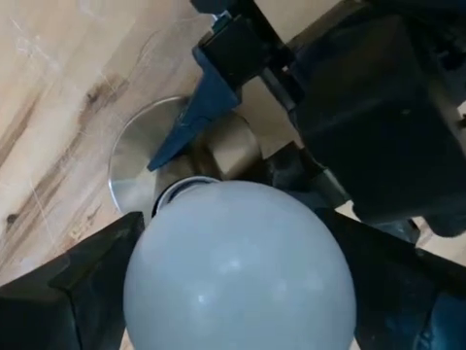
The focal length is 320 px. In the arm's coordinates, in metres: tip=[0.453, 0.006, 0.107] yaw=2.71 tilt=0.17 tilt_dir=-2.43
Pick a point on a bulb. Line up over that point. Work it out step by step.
Bulb: at (240, 285)
Where the gripper would land: (227, 229)
Gap right in the image ≈ -0.004 m
Gap up in the image ≈ 0.004 m
Image right, in the arm's axes = (cos(yaw), sin(yaw)) = (cos(2.71), sin(2.71)) = (-0.908, 0.418)
Image up, in the arm's axes = (-sin(yaw), cos(yaw)) = (-0.418, -0.908)
Move = gap right × image right + gap up × image up = -0.004 × (-0.908, 0.418) + 0.004 × (-0.418, -0.908) = (0.002, -0.005) m
New position = tip + move = (0.453, 0.006) + (0.002, -0.005) = (0.455, 0.001) m
Length of the move = √(0.002² + (-0.005)²) = 0.005 m
Lined up before the move (within 0.02 m)? 0.005 < 0.02, so yes
